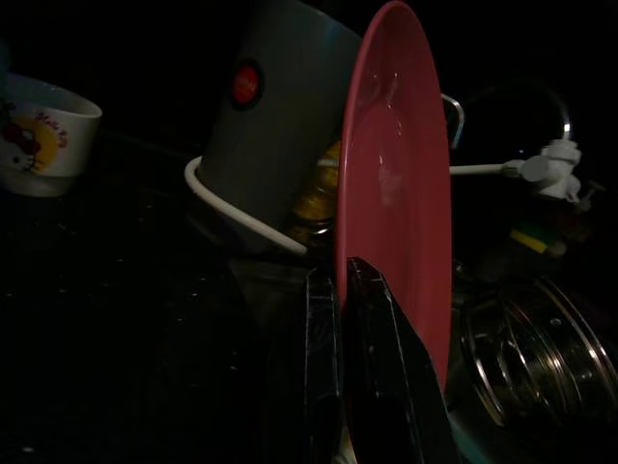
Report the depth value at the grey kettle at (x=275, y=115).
Somewhere near 36.3 centimeters.
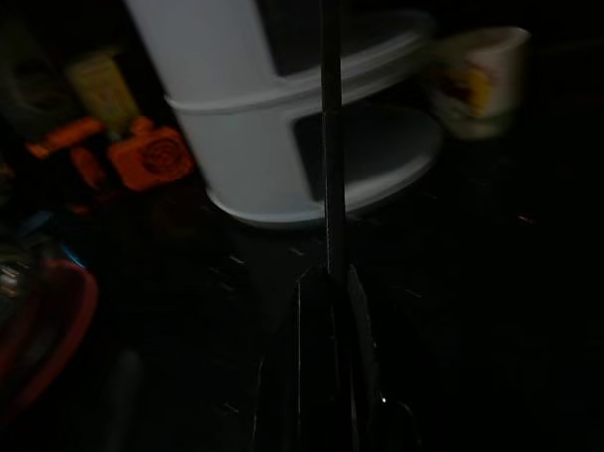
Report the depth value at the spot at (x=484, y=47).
Somewhere near 34.3 centimeters.
